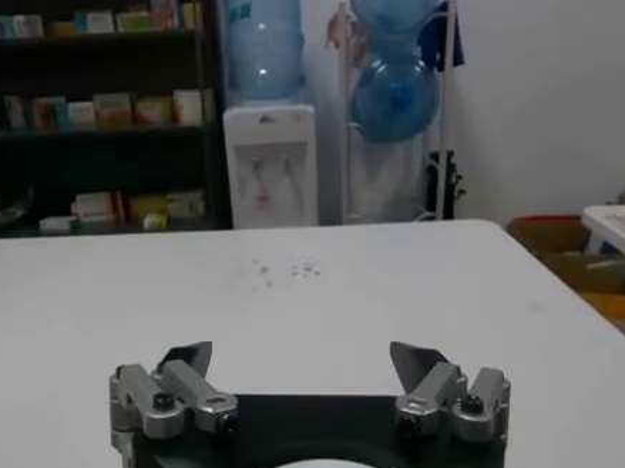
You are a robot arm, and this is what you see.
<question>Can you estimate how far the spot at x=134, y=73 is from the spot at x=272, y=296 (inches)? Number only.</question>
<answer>62.8</answer>
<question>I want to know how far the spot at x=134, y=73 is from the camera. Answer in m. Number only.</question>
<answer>1.790</answer>
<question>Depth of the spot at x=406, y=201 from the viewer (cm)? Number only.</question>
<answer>199.6</answer>
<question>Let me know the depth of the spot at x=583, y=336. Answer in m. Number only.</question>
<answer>0.429</answer>
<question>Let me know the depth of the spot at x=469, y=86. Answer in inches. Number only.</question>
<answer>72.7</answer>
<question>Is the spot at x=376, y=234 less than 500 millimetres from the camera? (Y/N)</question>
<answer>N</answer>
